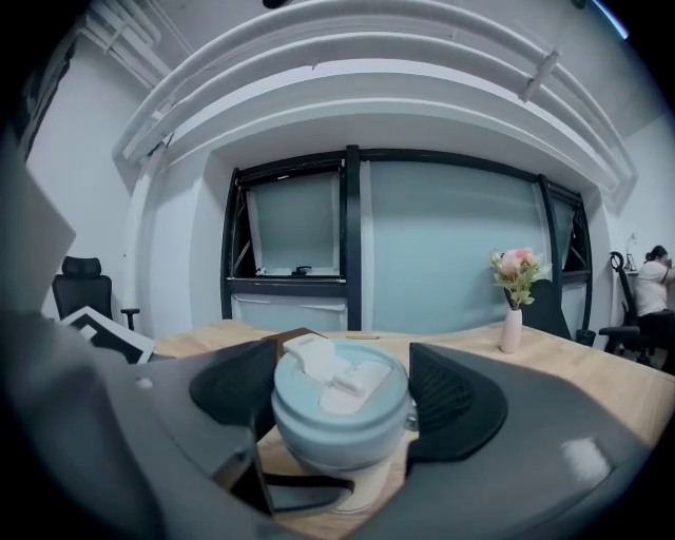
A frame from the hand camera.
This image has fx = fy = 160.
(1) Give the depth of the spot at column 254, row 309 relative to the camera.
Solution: 42.1 inches
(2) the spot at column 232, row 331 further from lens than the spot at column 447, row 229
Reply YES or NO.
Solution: NO
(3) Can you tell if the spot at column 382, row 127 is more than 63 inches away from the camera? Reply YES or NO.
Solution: NO
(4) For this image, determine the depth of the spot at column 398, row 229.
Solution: 37.9 inches
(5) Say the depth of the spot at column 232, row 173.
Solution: 40.4 inches
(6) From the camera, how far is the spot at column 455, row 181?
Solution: 35.8 inches
